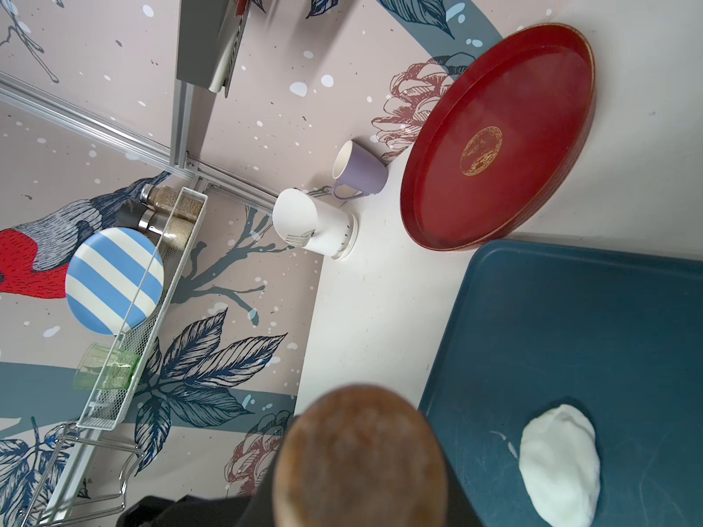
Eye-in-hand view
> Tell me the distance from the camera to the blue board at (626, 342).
approx. 0.217 m
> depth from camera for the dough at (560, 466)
approx. 0.216 m
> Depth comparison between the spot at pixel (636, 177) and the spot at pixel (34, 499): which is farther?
the spot at pixel (34, 499)
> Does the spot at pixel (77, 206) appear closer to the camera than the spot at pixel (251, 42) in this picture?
no
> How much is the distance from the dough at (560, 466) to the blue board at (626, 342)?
approx. 0.101 m
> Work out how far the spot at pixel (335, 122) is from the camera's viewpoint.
approx. 0.618 m
